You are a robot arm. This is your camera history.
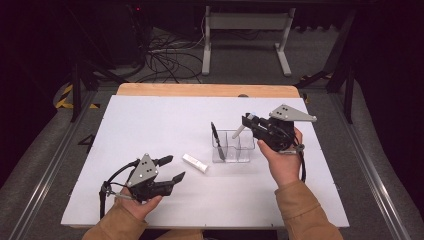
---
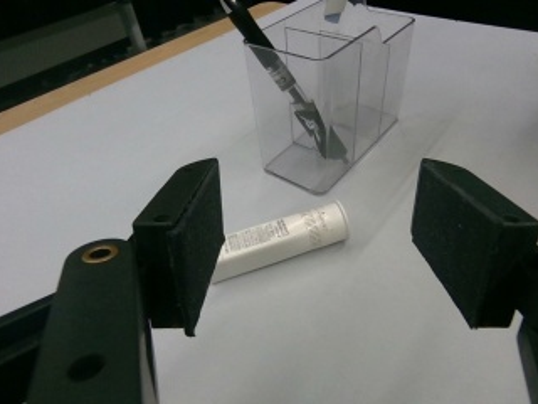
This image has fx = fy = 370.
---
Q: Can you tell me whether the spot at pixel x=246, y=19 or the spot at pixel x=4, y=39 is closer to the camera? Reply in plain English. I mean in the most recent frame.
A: The spot at pixel x=246, y=19, by the look of it.
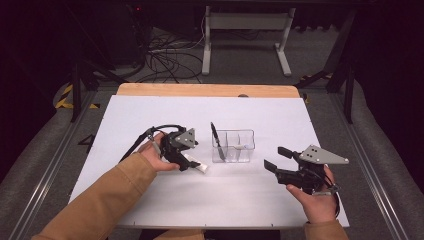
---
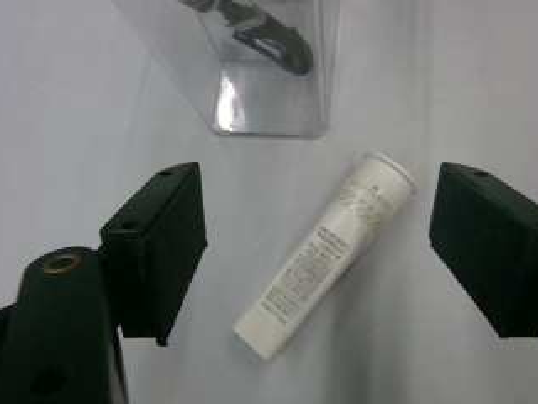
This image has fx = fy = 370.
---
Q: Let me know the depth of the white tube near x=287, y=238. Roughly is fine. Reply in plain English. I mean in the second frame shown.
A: I'd say 21 cm.
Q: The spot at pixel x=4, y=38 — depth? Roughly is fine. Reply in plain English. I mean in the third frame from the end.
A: Somewhere near 158 cm.
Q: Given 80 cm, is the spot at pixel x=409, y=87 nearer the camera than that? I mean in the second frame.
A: yes
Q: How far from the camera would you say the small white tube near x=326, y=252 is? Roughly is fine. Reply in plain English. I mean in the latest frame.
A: Somewhere near 14 cm.
